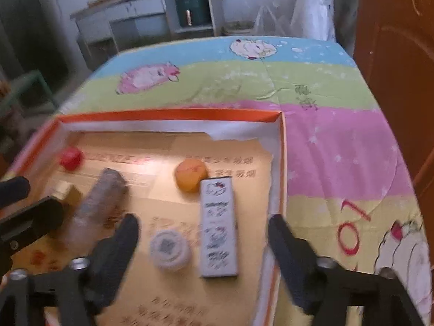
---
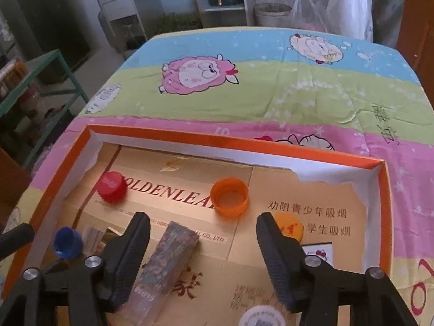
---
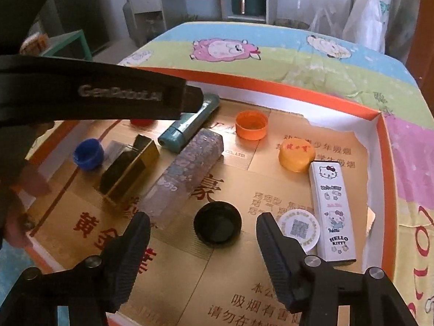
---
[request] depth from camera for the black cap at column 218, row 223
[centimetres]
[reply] 14 centimetres
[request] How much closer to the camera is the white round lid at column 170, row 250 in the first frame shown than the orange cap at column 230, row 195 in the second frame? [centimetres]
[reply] 4 centimetres
